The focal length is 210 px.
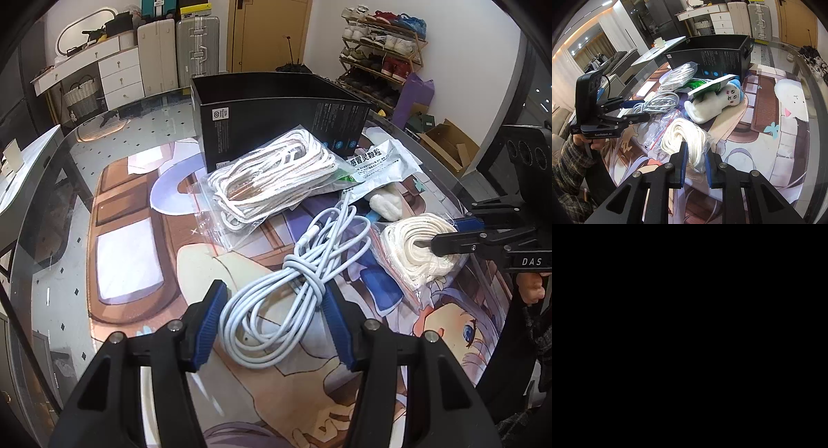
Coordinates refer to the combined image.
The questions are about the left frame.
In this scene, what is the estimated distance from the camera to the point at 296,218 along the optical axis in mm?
170

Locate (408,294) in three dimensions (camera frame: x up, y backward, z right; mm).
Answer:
(-48, -127, 98)

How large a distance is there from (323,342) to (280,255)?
0.07 m

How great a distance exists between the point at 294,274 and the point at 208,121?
0.13m

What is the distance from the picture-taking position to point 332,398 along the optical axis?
0.09 metres

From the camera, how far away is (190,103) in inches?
52.14

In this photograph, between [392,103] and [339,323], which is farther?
[392,103]

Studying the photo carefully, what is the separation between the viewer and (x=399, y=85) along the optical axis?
3.470ft

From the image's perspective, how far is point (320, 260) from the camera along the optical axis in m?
0.11

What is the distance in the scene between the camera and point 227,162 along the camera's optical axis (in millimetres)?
180

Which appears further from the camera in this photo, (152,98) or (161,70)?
(152,98)

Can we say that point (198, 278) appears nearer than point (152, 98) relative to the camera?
Yes

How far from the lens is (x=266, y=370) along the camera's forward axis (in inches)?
3.95

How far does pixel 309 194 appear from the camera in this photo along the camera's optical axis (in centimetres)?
16.0

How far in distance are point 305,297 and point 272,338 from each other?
3.1 centimetres

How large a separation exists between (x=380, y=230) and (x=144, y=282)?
182 mm

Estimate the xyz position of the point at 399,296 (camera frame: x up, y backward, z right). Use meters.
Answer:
(-0.051, -0.135, 0.095)
